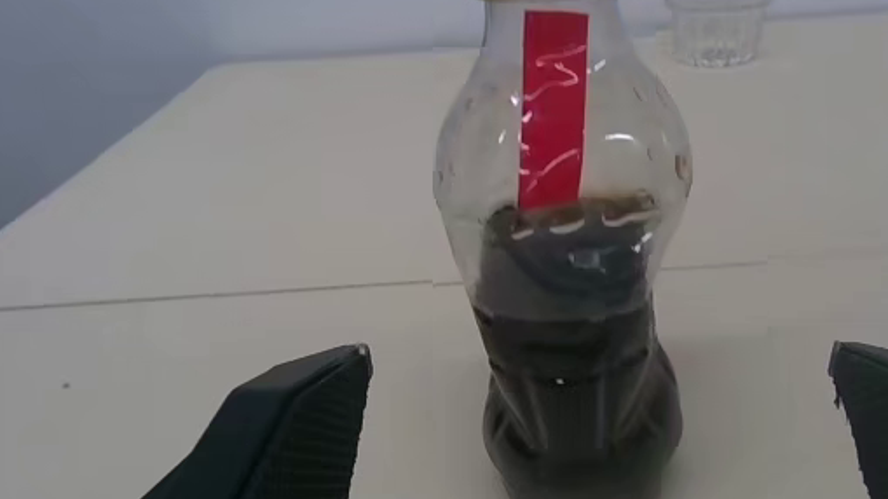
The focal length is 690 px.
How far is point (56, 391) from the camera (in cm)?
25.6
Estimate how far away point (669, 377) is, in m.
0.20
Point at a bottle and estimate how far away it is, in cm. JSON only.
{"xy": [566, 154], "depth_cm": 14.0}
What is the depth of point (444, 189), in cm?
15.9
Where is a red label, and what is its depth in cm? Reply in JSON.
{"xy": [553, 107], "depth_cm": 13.8}
